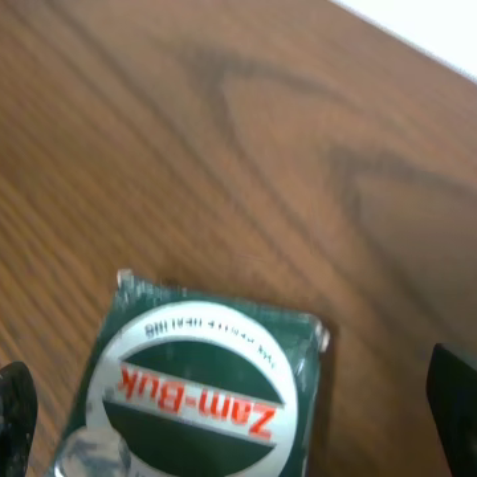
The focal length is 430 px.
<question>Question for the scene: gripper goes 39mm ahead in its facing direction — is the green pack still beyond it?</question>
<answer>No</answer>
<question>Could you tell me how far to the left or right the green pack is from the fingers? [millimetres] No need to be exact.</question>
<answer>5mm to the left</answer>
